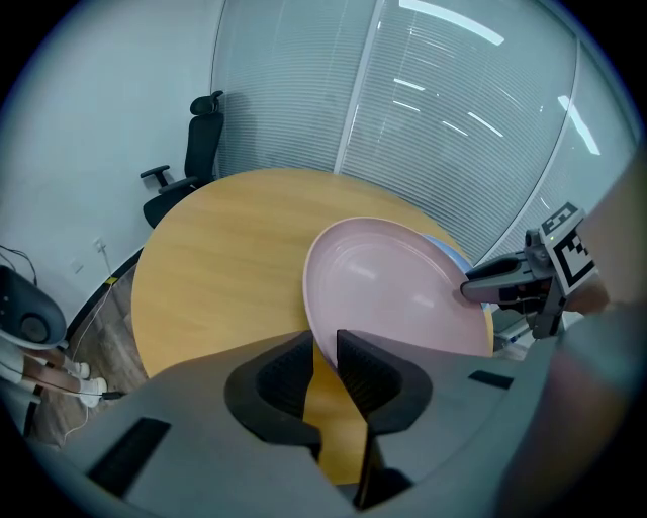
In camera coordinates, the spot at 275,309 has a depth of 21.6 cm.
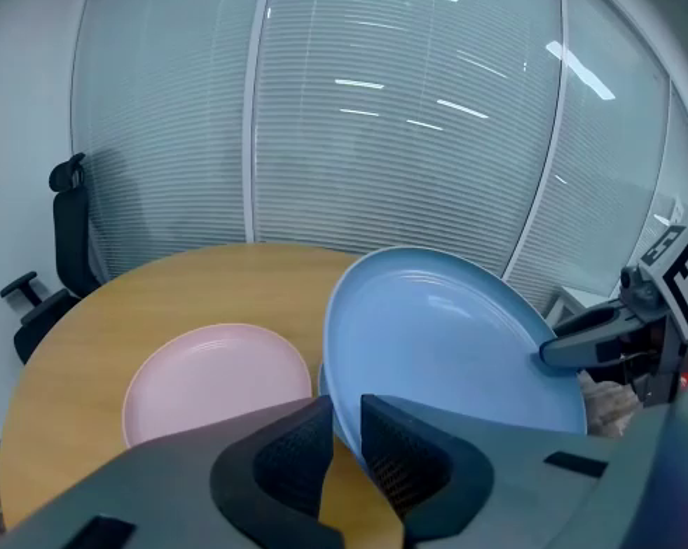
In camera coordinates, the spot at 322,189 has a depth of 75.5 cm.
